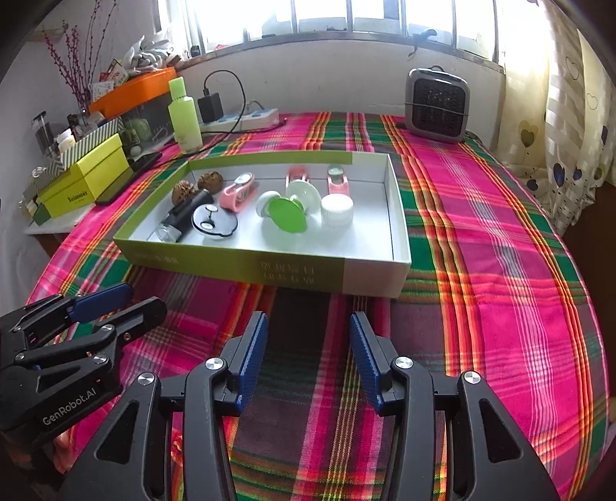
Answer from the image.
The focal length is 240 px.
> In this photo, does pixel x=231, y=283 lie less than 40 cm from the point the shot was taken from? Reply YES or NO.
YES
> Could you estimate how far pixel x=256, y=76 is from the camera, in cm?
Around 50 cm.
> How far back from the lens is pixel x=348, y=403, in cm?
The camera is 11 cm from pixel x=348, y=403.
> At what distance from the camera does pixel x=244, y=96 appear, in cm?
Depth: 53 cm.
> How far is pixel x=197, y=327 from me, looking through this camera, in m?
About 0.15 m from the camera.
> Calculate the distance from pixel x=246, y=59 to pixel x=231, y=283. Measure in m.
Best guess: 0.64 m.
